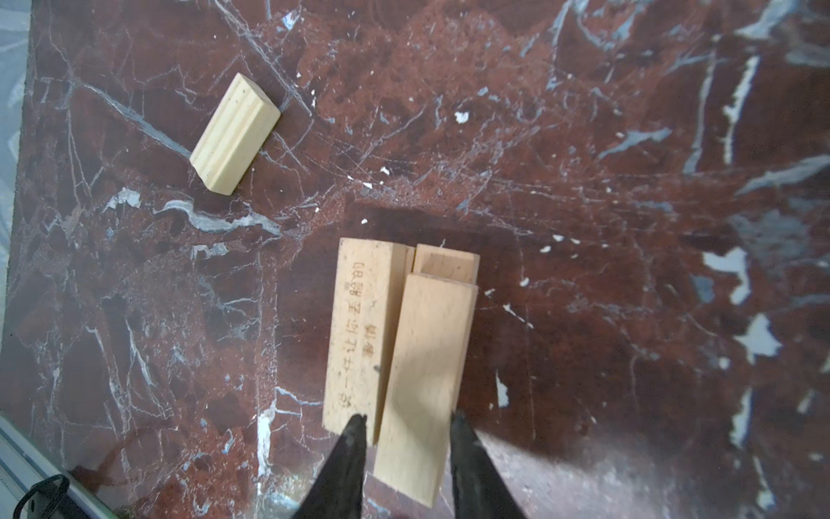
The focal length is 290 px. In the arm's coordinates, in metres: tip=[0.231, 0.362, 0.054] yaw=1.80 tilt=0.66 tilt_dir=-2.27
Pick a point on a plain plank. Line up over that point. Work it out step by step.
Plain plank: pixel (422, 382)
Where the gripper would land: (416, 411)
Offset right in the picture ≈ 0.002 m
Offset up in the picture ≈ 0.011 m
Picture right, in the arm's axes = (cos(yaw), sin(yaw)) = (cos(1.80), sin(1.80)) = (-0.227, 0.974)
Picture up, in the arm's axes = (-sin(yaw), cos(yaw)) = (-0.974, -0.227)
Move = offset right × picture right + offset up × picture up = 0.002 × (-0.227, 0.974) + 0.011 × (-0.974, -0.227) = (-0.011, -0.001) m
Target = tip + move = (0.231, 0.362) + (-0.011, -0.001) = (0.220, 0.361) m
Distance to move = √((-0.011)² + (-0.001)²) = 0.011 m
Already lined up (within 0.02 m)? 0.011 < 0.02, so yes
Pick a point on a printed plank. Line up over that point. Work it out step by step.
Printed plank: pixel (359, 332)
Where the gripper would land: (416, 411)
Offset right in the picture ≈ -0.024 m
Offset up in the picture ≈ 0.025 m
Picture right, in the arm's axes = (cos(yaw), sin(yaw)) = (cos(1.80), sin(1.80)) = (-0.227, 0.974)
Picture up, in the arm's axes = (-sin(yaw), cos(yaw)) = (-0.974, -0.227)
Move = offset right × picture right + offset up × picture up = -0.024 × (-0.227, 0.974) + 0.025 × (-0.974, -0.227) = (-0.019, -0.029) m
Target = tip + move = (0.231, 0.362) + (-0.019, -0.029) = (0.212, 0.333) m
Distance to move = √((-0.019)² + (-0.029)²) = 0.035 m
Already lined up (within 0.02 m)? 0.035 ≥ 0.02, so no
